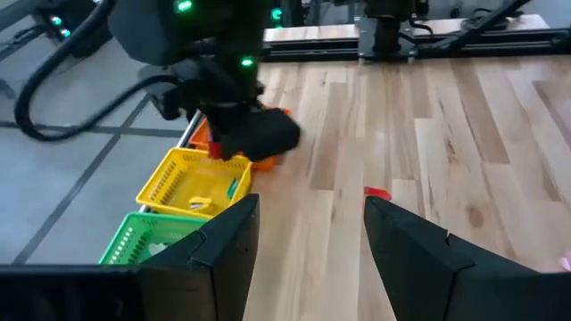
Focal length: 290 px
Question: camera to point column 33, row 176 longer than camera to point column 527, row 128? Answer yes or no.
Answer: yes

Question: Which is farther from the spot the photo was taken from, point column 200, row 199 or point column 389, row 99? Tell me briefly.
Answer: Point column 389, row 99 is deeper.

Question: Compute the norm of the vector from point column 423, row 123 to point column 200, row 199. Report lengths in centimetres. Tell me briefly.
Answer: That's roughly 41 cm.

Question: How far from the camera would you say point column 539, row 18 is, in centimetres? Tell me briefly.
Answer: Maybe 68 cm.

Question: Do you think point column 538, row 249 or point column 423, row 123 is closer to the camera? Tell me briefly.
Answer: Point column 538, row 249, by the look of it.

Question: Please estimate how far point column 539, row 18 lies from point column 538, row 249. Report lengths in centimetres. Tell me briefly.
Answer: About 63 cm apart.

